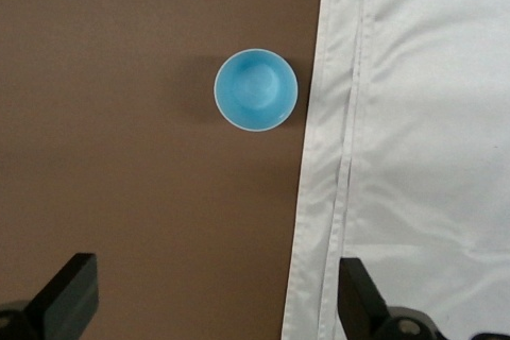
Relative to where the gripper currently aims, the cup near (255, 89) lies 2.2 cm to the right and 7.0 cm up.
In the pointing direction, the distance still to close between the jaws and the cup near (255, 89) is 30.2 cm.
